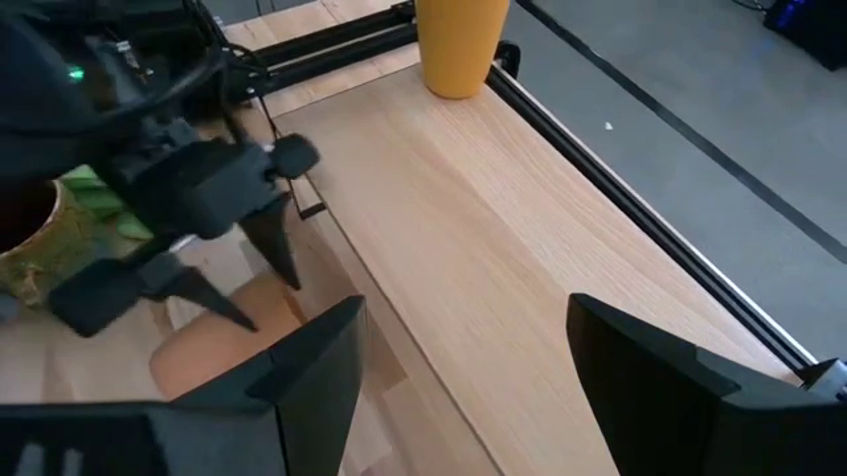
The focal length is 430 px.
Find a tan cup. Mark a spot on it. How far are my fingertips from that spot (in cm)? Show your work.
Where the fingertips would meet: at (474, 311), depth ≈ 10.9 cm
Tan cup: at (459, 24), depth ≈ 36.1 cm
Forward = object depth - fingertip depth = 36.1 - 10.9 = 25.2 cm
Right of the fingertips ≈ 1.2 cm
Down from the fingertips ≈ -19.8 cm
Distance = √(forward² + right² + down²) = √(25.2² + 1.2² + (-19.8)²) = 32.1 cm
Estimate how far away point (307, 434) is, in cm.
6.7
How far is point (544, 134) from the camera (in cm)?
41.8
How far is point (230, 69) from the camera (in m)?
0.581
